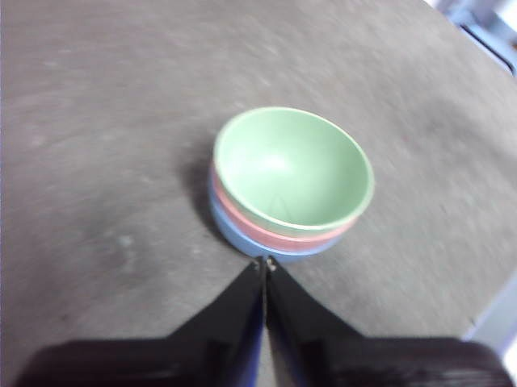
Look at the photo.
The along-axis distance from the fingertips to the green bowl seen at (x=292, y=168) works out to 311 mm.
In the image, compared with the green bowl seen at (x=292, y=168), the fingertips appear lower.
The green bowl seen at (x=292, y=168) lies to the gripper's right.
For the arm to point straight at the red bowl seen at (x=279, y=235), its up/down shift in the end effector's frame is 71 mm down.
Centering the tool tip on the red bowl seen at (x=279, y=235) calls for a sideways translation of 12 mm right.
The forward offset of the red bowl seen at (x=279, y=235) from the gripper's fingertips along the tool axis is 165 mm.
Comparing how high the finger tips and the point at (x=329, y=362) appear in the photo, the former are higher.
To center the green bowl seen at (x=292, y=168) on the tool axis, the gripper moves 34 mm right and 54 mm down.
